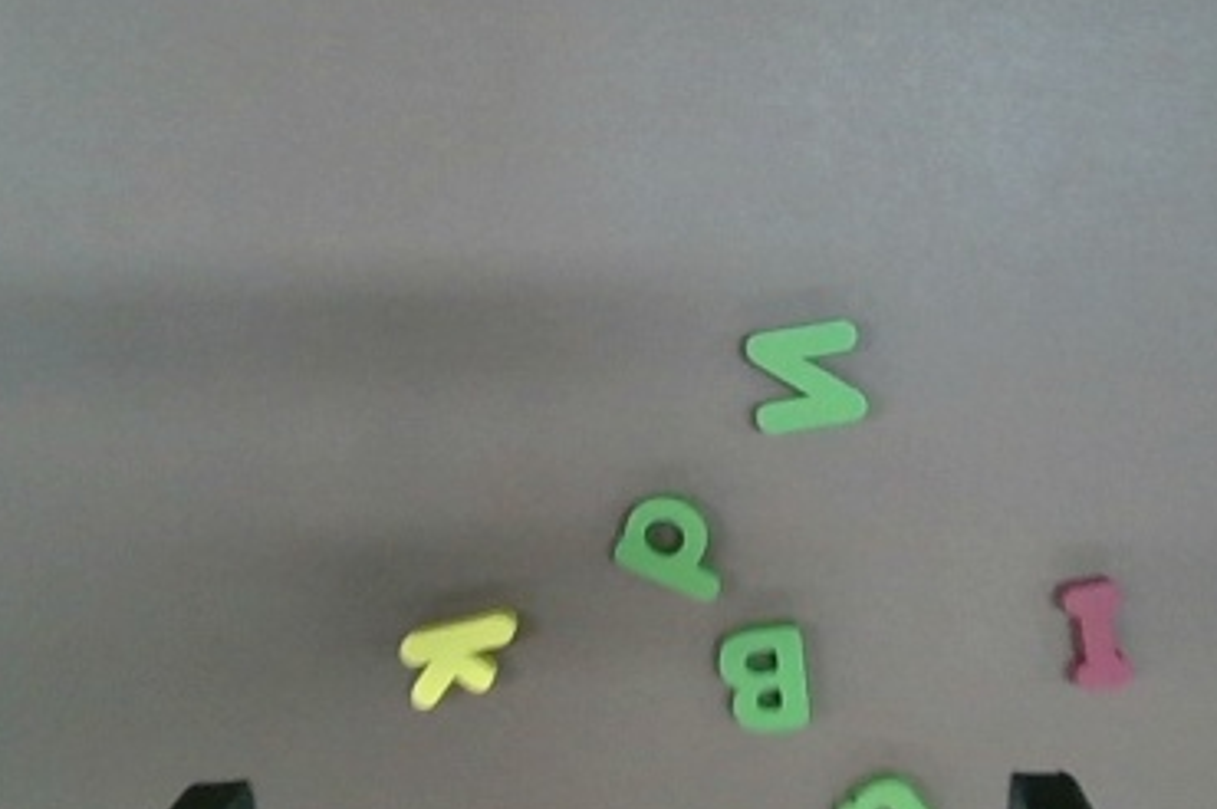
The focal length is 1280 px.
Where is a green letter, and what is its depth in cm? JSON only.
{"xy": [761, 659], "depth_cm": 37.7}
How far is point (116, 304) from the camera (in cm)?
36.5
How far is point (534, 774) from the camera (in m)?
0.383
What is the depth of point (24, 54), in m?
0.357
